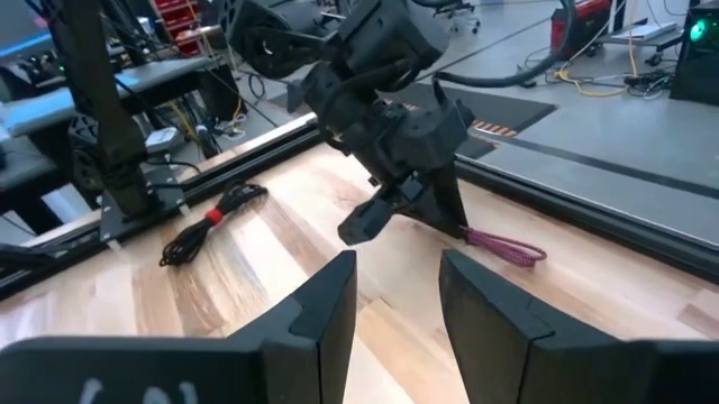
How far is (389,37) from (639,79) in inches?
119.16

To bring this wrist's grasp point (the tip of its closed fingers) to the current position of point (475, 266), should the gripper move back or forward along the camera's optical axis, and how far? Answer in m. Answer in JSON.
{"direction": "back", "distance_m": 0.017}

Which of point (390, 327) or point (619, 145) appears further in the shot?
point (619, 145)

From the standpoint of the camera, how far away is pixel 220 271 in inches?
17.26

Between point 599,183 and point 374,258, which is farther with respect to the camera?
point 599,183

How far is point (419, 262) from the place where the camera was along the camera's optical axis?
0.369 metres

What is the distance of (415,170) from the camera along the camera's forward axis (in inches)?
13.11

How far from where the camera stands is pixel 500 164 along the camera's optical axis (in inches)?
83.03

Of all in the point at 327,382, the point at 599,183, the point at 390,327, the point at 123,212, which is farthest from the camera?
the point at 599,183

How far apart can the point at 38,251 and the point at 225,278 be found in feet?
1.049

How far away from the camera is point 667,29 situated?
281.6 cm

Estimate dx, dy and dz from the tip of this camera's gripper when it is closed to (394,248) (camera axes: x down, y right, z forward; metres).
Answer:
(0.030, 0.022, 0.287)

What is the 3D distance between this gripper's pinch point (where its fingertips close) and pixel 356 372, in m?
0.212

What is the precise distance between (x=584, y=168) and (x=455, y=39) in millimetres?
3423

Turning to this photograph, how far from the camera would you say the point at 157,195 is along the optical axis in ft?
1.941

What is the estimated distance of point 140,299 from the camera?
431 millimetres

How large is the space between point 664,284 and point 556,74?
10.625 ft

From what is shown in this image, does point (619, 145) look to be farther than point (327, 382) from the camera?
Yes

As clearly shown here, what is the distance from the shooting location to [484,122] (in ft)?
8.560

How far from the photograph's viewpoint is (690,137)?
1.896m

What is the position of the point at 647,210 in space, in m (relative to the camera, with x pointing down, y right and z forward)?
(0.030, 1.201, 1.541)

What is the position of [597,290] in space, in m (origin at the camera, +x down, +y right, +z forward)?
(0.070, 0.188, 0.294)

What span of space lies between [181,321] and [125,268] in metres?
0.180

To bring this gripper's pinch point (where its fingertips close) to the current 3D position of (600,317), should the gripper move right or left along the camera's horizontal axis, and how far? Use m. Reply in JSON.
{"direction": "right", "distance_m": 0.168}

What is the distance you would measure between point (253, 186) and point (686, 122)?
2.457 meters

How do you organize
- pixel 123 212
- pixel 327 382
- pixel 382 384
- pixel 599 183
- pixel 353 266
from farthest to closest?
1. pixel 599 183
2. pixel 123 212
3. pixel 382 384
4. pixel 353 266
5. pixel 327 382

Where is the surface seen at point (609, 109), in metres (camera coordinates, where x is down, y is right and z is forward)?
(-0.606, 1.576, 2.340)
